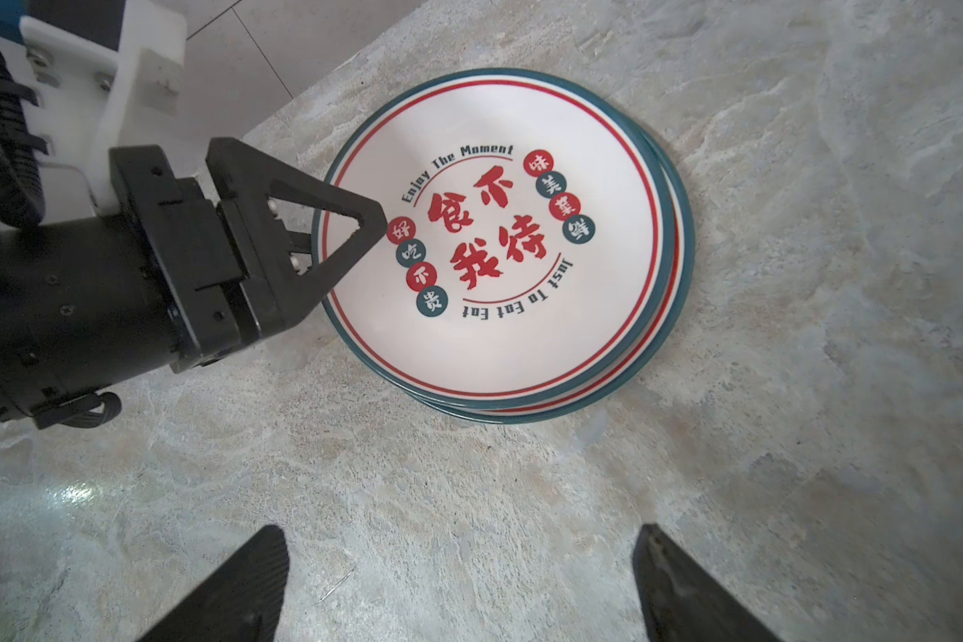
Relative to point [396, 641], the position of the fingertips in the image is higher.
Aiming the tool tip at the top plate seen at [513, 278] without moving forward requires 0.040 m right and 0.009 m up.
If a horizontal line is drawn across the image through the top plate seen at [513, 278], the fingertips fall below it.
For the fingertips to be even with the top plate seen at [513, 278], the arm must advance 0.150 m.
